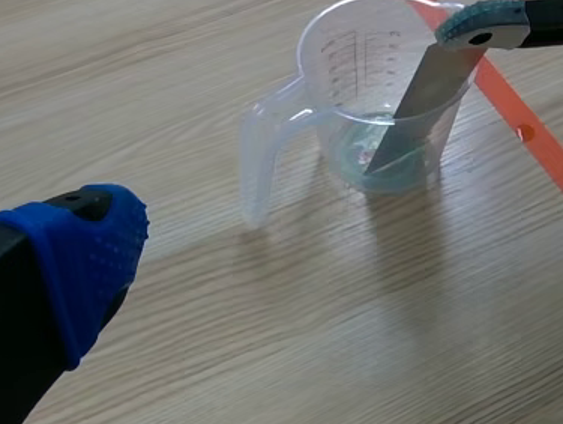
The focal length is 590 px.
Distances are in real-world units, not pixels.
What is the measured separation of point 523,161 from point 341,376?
0.17m

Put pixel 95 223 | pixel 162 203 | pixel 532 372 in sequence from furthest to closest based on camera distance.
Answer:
pixel 162 203, pixel 532 372, pixel 95 223

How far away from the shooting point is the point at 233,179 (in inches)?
14.83

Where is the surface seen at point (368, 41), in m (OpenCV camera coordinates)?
(0.051, -0.101, 0.341)

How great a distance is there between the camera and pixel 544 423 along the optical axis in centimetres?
28.2

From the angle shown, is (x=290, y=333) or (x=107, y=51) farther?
(x=107, y=51)

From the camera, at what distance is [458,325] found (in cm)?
31.1

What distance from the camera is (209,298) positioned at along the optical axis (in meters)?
0.34

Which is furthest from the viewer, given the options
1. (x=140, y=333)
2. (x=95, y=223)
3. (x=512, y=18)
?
(x=140, y=333)

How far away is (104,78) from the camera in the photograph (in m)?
0.44

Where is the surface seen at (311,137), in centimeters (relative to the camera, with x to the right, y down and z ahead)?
(2.0, -4.9, 38.4)

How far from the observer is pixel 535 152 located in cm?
35.9

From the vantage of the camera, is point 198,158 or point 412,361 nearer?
point 412,361

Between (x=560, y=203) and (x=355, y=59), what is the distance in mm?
151

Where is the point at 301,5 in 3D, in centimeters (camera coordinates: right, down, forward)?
(1.5, -16.1, 45.3)

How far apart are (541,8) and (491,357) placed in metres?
0.19

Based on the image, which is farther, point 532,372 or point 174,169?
point 174,169

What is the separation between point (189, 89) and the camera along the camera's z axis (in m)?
0.42

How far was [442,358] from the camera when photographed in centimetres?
30.4

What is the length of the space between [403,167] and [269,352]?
0.12m

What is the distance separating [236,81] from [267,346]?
0.19 metres

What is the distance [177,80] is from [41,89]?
100 mm

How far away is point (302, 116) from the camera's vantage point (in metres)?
0.30
